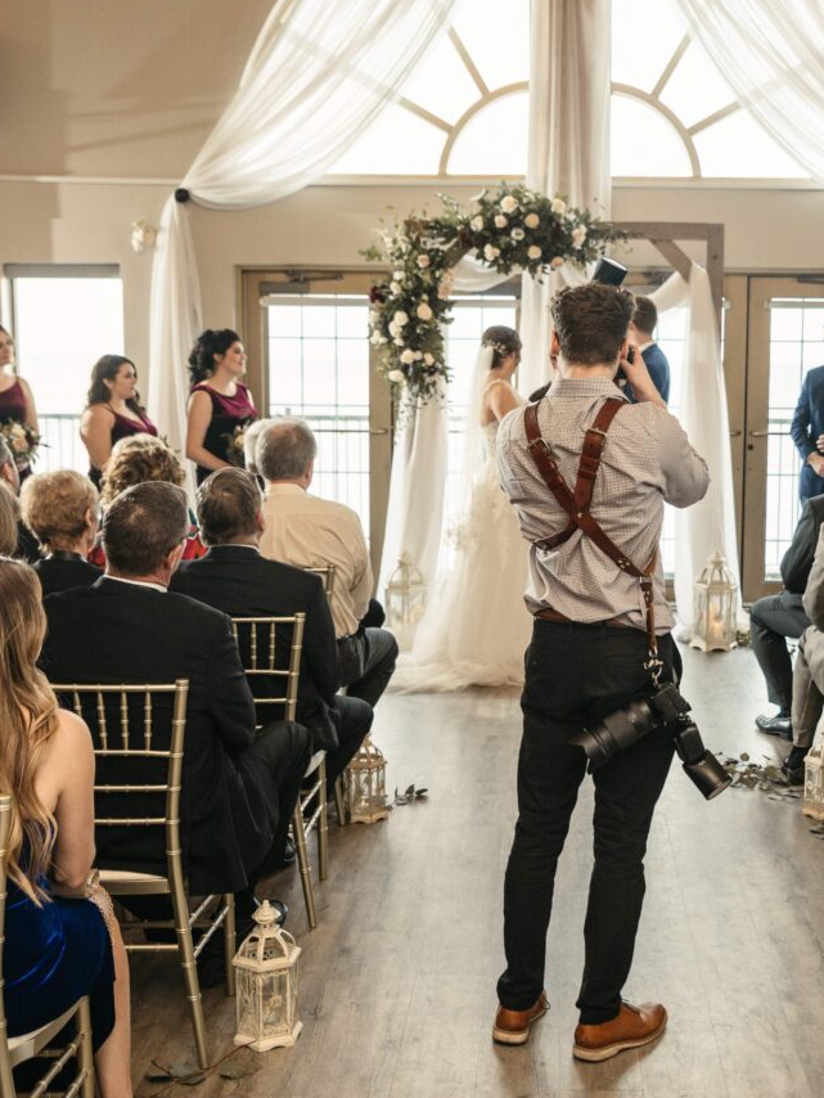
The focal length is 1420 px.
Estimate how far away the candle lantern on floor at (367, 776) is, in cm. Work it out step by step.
Edge pixels: (364, 741), (372, 824)
Real span ≈ 27.8 cm
Span in the image = sqrt((372 - 364)^2 + (824 - 741)^2) = 83 px
Depth = focal length * real span / span in the image = 1420 * 27.8 / 83 = 475.6 cm
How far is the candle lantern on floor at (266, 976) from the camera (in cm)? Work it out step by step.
Edge pixels: (265, 900), (267, 1051)
Real span ≈ 33.9 cm
Span in the image = sqrt((267 - 265)^2 + (1051 - 900)^2) = 151 px
Depth = focal length * real span / span in the image = 1420 * 33.9 / 151 = 318.8 cm
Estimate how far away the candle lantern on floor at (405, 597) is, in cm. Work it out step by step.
Edge pixels: (408, 555), (401, 629)
Real span ≈ 37.9 cm
Span in the image = sqrt((408 - 401)^2 + (629 - 555)^2) = 74 px
Depth = focal length * real span / span in the image = 1420 * 37.9 / 74 = 727.3 cm
